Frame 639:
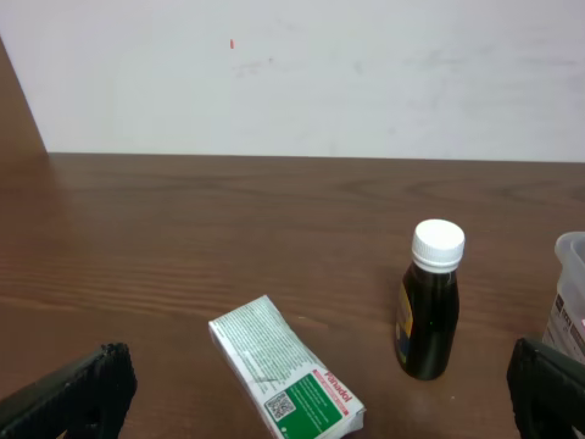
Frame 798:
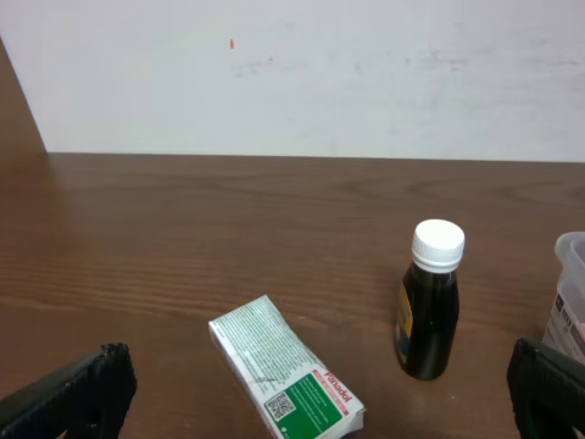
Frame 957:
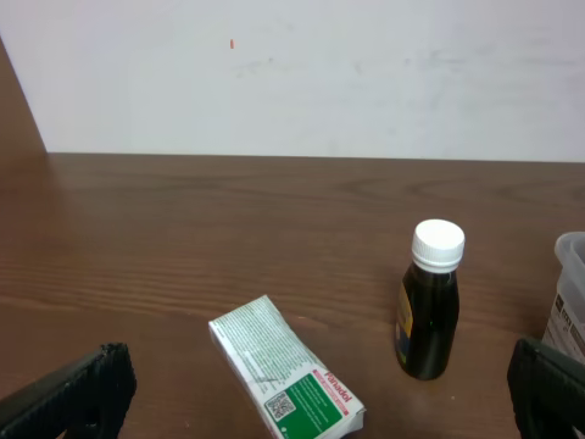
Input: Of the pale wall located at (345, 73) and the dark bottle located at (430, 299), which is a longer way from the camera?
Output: the pale wall
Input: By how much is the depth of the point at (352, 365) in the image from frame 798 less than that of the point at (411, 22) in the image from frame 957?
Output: 0.203 m
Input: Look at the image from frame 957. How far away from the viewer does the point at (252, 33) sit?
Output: 0.531 m
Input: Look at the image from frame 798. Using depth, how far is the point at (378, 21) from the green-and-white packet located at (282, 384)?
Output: 0.449 m
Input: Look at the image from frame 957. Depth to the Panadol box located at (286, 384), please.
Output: 0.241 m
